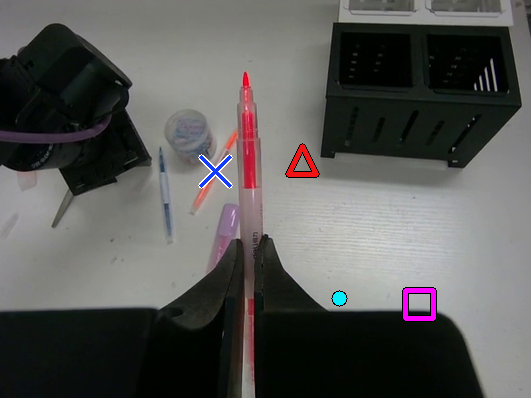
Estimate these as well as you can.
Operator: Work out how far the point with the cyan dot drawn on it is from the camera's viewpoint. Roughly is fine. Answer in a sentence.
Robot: I'd say 40 centimetres.
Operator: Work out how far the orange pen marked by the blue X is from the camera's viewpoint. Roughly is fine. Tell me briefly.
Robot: About 47 centimetres from the camera.
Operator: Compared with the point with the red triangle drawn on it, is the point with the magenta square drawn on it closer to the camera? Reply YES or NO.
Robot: YES
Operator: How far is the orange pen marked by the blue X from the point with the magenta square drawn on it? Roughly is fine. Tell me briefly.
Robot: Around 30 centimetres.
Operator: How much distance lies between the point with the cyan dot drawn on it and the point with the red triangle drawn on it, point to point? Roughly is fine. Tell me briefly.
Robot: 19 centimetres
